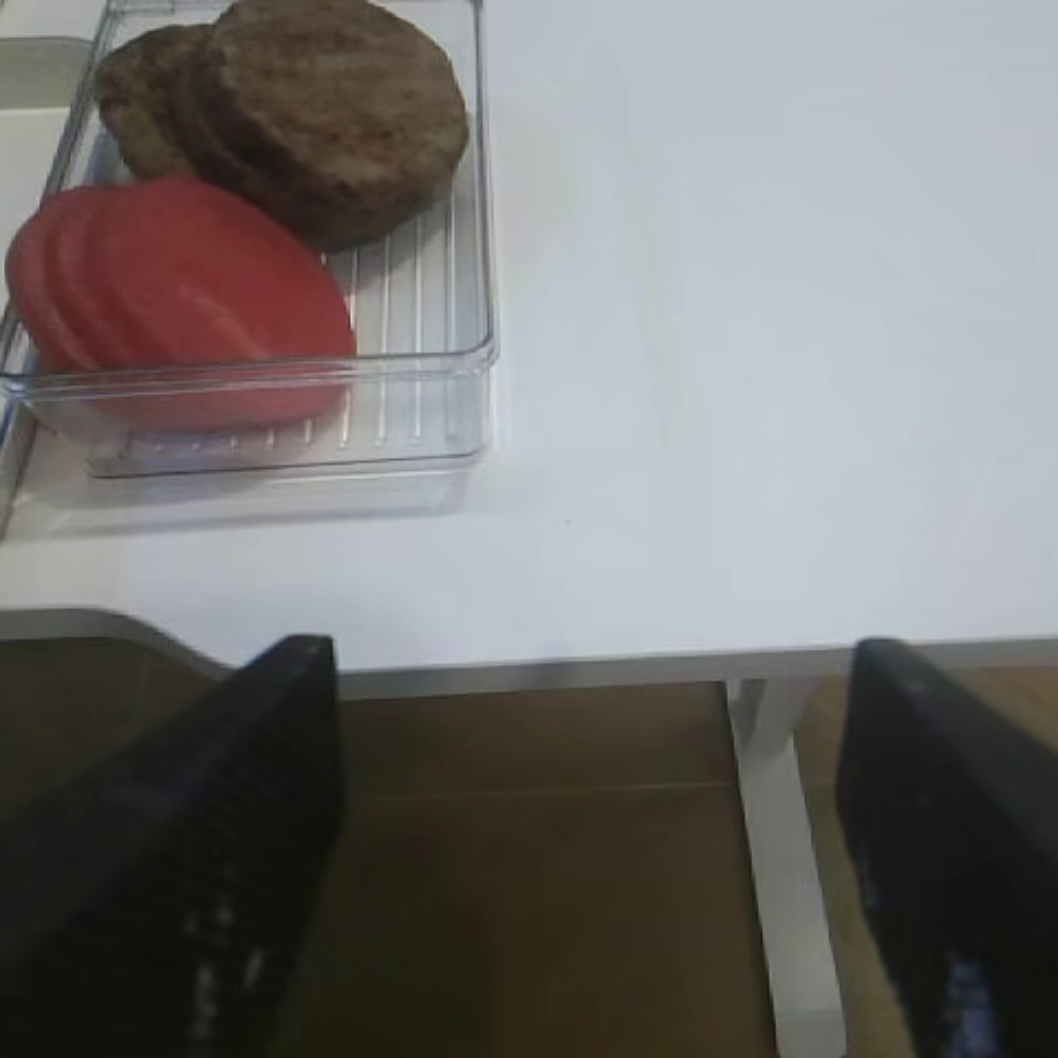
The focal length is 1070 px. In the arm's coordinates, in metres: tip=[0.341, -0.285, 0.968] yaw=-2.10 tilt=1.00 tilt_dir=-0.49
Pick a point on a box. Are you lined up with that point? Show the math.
Box: at (439, 355)
Where the gripper would land if lowered straight down: (631, 999)
Offset right in the image ~ -0.051 m
Offset up in the image ~ 0.165 m
Image right, in the arm's axes = (cos(yaw), sin(yaw)) = (cos(-2.10), sin(-2.10)) = (-0.505, -0.863)
Image up, in the arm's axes = (-sin(yaw), cos(yaw)) = (0.863, -0.505)
Move = offset right * image right + offset up * image up = -0.051 * (-0.505, -0.863) + 0.165 * (0.863, -0.505) = (0.168, -0.039) m
New position = tip + move = (0.341, -0.285) + (0.168, -0.039) = (0.509, -0.324) m
Length of the move = sqrt(0.168**2 + (-0.039)**2) = 0.172 m
Lined up (within 0.02 m)? 0.172 >= 0.02, so no
